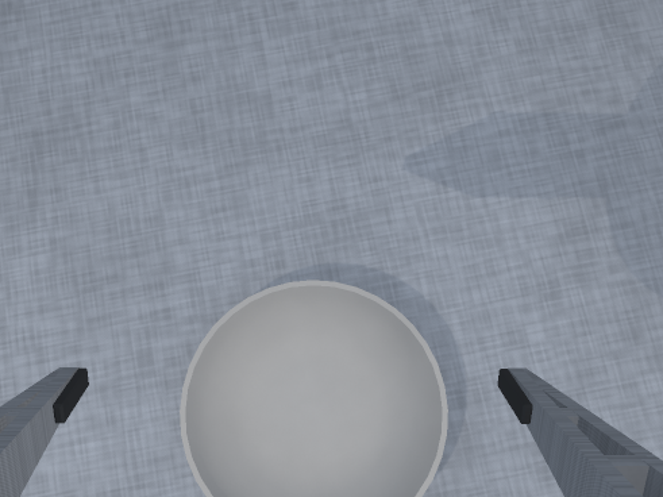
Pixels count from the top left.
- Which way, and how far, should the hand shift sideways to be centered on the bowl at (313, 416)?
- Right by 0.4 inches.
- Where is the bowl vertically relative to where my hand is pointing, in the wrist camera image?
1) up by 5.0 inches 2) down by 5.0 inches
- 2) down by 5.0 inches
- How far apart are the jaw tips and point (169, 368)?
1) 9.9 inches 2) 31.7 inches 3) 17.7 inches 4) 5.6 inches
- 1) 9.9 inches
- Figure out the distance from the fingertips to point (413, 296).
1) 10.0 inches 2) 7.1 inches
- 1) 10.0 inches
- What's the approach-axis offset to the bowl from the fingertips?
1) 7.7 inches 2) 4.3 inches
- 1) 7.7 inches
